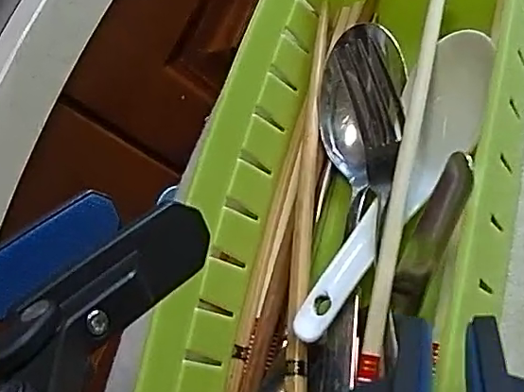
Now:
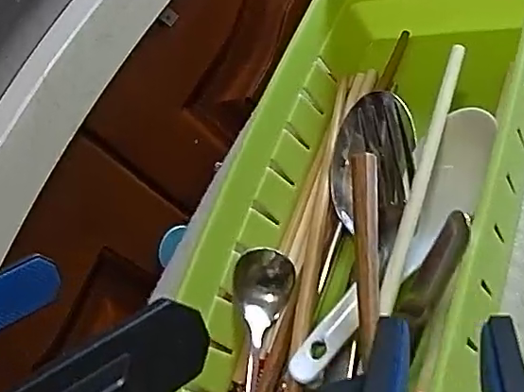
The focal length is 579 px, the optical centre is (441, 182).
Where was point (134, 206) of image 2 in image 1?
[126, 170]
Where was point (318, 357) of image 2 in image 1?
[322, 313]
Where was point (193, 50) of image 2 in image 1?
[171, 3]
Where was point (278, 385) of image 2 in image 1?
[283, 345]
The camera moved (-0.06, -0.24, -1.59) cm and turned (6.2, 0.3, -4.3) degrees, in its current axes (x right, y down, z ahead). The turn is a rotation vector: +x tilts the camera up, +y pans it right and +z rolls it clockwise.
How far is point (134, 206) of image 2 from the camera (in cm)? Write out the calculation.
Same point in image 1: (126, 170)
Lens distortion: too large to triangulate
Depth ≈ 34.2 cm
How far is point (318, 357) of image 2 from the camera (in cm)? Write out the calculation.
Same point in image 1: (322, 313)
Lens distortion: too large to triangulate
Depth ≈ 20.1 cm
